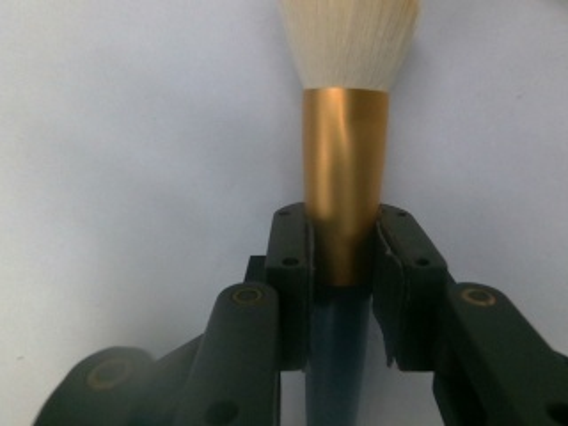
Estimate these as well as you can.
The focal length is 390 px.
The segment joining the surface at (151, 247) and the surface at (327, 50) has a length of 8cm.
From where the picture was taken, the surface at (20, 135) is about 12cm away.
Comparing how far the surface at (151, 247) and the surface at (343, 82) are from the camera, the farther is the surface at (151, 247).
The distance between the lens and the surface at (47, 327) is 13cm.
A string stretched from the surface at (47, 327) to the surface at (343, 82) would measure 12cm.
